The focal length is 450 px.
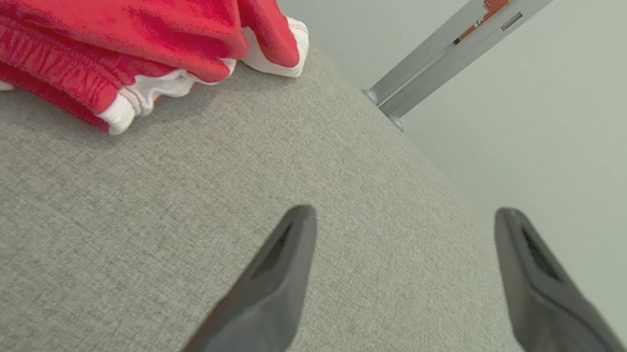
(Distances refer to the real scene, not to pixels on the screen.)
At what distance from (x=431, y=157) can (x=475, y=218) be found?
1.239 feet

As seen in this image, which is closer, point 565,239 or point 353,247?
point 353,247

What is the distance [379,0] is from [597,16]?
323 millimetres

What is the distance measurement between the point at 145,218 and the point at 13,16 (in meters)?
0.084

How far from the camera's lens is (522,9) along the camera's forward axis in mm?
631

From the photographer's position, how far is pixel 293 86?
333 mm

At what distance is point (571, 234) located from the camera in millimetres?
830

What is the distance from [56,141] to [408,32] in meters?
0.598

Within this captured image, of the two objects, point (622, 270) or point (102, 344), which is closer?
point (102, 344)

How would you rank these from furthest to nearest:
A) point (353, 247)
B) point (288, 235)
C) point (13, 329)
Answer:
point (353, 247)
point (13, 329)
point (288, 235)

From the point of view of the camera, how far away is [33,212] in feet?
0.577

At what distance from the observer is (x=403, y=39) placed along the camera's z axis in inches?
27.75

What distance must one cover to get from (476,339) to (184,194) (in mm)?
223

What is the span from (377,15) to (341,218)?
0.504 metres

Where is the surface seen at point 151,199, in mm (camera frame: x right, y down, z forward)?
(-69, 10, 207)

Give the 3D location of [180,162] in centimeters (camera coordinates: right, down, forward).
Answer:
(-6.2, -0.6, 22.7)

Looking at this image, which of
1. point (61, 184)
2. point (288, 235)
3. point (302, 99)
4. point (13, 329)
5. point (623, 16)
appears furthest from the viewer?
point (623, 16)

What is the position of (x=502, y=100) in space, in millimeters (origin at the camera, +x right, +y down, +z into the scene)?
(314, -128, 713)

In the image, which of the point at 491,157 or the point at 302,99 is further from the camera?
the point at 491,157

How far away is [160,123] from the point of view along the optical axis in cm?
23.4

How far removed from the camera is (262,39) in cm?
26.5

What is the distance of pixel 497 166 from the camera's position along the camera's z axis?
0.785 m

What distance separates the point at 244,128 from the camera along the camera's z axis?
0.270 meters
